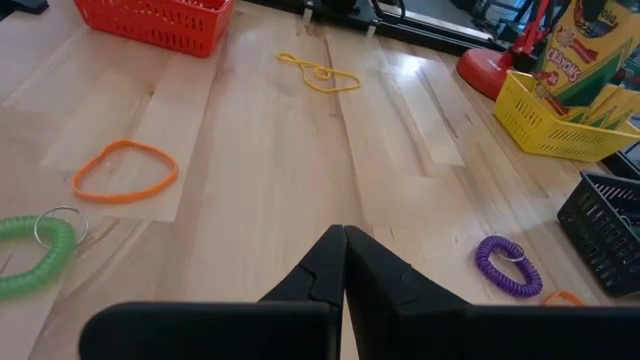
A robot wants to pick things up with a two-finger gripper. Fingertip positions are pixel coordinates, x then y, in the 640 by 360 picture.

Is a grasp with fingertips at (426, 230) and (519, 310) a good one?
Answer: No

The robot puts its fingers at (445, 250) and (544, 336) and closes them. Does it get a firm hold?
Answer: No

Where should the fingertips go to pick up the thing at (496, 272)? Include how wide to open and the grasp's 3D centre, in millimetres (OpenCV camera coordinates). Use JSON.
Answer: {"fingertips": [[471, 231], [545, 310]], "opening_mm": 76, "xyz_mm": [153, 70, 260]}

